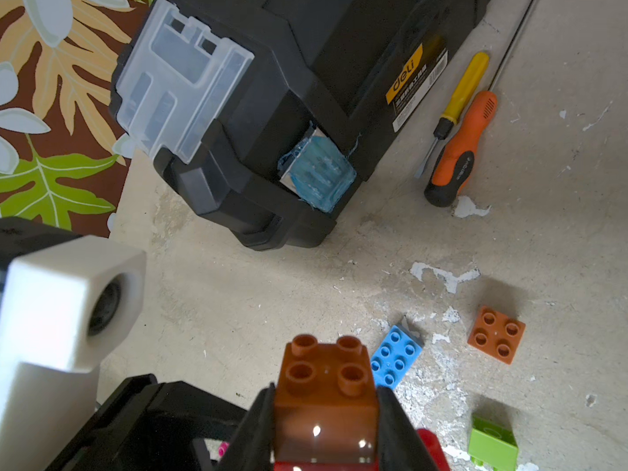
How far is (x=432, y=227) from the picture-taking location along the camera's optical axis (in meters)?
0.297

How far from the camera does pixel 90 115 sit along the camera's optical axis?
528 mm

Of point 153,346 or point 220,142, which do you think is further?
point 153,346

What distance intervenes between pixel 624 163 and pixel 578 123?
4.6 centimetres

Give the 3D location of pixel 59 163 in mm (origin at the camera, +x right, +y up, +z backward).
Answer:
(-419, 110, -503)

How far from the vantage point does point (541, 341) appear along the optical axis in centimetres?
24.3

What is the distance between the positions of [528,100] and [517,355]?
0.219m

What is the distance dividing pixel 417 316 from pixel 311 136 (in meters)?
0.191

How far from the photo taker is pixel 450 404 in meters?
0.266

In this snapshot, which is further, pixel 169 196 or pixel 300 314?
pixel 169 196

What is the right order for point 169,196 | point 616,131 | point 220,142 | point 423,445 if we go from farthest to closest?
point 169,196, point 616,131, point 220,142, point 423,445

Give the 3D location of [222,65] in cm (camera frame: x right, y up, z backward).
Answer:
(-5.9, 10.4, -19.6)

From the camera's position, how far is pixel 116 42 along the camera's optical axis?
541 mm

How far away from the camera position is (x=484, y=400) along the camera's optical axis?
0.834ft

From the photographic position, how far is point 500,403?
0.249 meters

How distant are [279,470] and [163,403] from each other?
72 millimetres

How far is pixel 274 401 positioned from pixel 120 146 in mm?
640

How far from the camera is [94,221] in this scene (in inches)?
22.15

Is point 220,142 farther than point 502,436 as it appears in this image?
No

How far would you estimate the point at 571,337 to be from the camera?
0.770ft

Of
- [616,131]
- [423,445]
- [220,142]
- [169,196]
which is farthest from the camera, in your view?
[169,196]

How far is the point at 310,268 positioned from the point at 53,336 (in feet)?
0.915

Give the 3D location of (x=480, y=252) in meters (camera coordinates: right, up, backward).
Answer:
(0.156, -0.015, -0.274)
